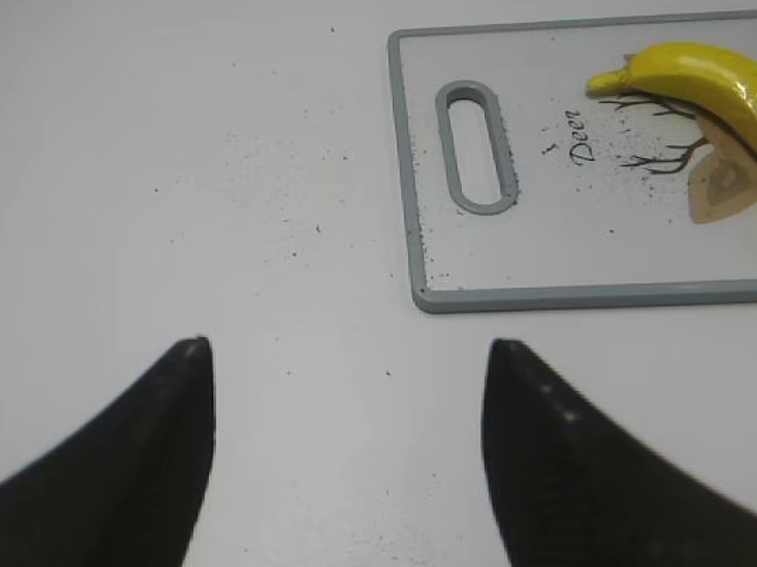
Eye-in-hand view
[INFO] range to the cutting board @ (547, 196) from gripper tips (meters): 0.310
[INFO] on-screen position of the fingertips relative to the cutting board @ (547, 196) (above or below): below
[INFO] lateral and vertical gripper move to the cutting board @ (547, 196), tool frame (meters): right: 0.119, down: 0.062
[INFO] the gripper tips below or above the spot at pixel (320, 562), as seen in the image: above
